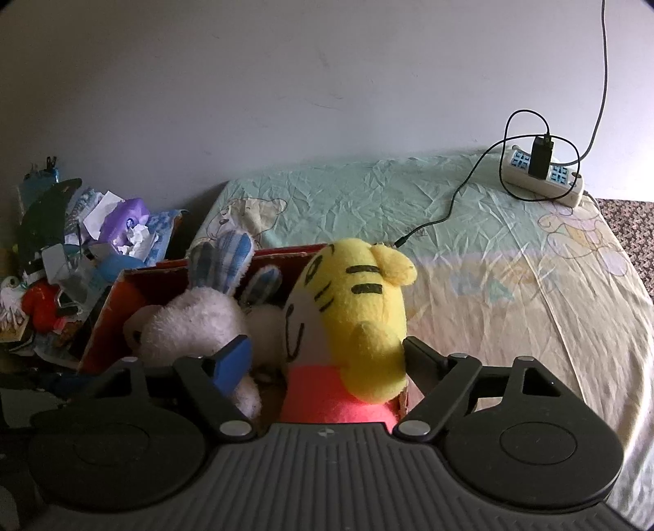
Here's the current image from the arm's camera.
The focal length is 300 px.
Q1. Tell me how far into the scene the surface at column 243, row 511 sits, measured from the camera. (Unit: cm)
A1. 3.5 cm

Q2. depth of the pale sheet at column 511, row 286
(Unit: cm)
A2. 33.9 cm

Q3. whether the white power strip at column 546, row 184 is farther from the viewer than the yellow tiger plush at column 363, row 294
(yes/no)
A3. yes

Q4. Seen from the camera, which is farther off, the surface at column 459, row 30 or the surface at column 300, row 302?
A4. the surface at column 459, row 30

Q5. At what distance from the camera does the surface at column 498, row 146 appear (cm)?
A5. 53.8 cm

